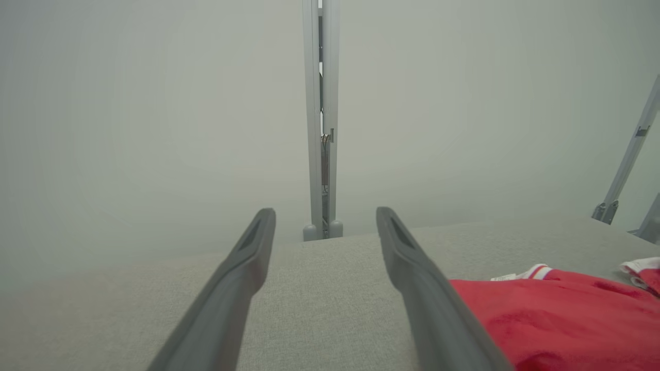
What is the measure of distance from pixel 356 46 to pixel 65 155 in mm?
697

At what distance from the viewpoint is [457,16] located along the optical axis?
0.564 meters

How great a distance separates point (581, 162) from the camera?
779mm

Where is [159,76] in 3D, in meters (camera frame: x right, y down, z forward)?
(-0.353, -0.250, 0.515)

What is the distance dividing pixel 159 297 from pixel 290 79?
47.8 centimetres

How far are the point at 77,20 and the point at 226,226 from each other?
1.704 ft

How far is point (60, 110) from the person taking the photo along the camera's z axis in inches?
19.90

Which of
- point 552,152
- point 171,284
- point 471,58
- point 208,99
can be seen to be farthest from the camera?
point 552,152

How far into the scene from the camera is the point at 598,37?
62.2 centimetres

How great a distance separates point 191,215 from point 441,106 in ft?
2.312

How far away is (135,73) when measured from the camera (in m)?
0.505

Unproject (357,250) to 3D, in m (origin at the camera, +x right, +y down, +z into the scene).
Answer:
(0.045, 0.086, 0.405)

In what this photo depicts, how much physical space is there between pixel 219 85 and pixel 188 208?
31.6 centimetres

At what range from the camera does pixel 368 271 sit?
345mm

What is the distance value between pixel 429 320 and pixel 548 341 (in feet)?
0.634

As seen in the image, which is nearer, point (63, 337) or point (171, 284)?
point (63, 337)

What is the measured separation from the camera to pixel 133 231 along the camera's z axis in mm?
644

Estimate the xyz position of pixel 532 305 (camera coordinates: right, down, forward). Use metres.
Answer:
(0.168, 0.090, 0.202)

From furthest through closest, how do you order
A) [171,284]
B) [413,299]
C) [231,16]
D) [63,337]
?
[231,16], [171,284], [63,337], [413,299]

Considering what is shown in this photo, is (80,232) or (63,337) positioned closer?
(63,337)

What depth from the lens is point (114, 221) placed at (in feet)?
2.052

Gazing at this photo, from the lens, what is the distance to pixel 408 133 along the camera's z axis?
0.667 m
